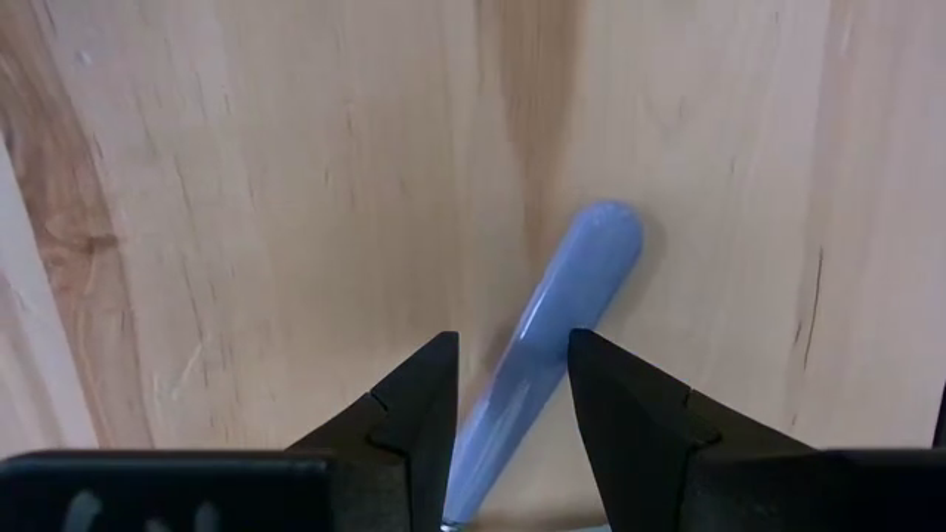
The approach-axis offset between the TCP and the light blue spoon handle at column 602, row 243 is 1.1 cm.
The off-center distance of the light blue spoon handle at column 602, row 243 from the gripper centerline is 1.9 cm to the right.
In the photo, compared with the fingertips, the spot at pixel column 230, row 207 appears higher.
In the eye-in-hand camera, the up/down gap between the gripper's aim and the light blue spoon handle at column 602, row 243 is 2.3 cm up.
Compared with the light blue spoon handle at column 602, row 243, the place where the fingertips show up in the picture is lower.
